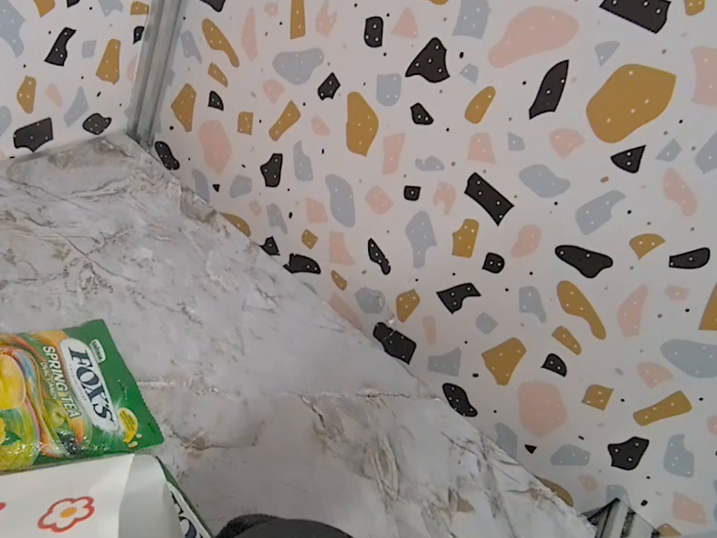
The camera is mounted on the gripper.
Which one is less deep in the scene, pixel (585, 324) or pixel (357, 453)?
(a) pixel (357, 453)
(b) pixel (585, 324)
a

Guess how far pixel (367, 249) is from the lens.
(a) 128.4 centimetres
(b) 77.0 centimetres
b

From this vantage point, how far off is pixel (4, 109)?
(a) 15.7 centimetres
(b) 31.9 centimetres
(c) 64.6 centimetres
c

What's the camera depth reading for pixel (510, 178)?
(a) 68.5 centimetres
(b) 40.7 centimetres
a

Now find how far pixel (401, 8) is from pixel (4, 109).
(a) 93.9 centimetres
(b) 43.3 centimetres
(c) 20.0 centimetres
(d) 9.2 centimetres
b

Camera distance of pixel (401, 8)?
(a) 139.8 centimetres
(b) 68.7 centimetres
b

From this vantage point, how far off is pixel (248, 295)?
(a) 67.0 centimetres
(b) 33.4 centimetres
a

Calculate the distance from pixel (510, 178) to pixel (367, 249).
(a) 17.4 centimetres
(b) 8.7 centimetres
a

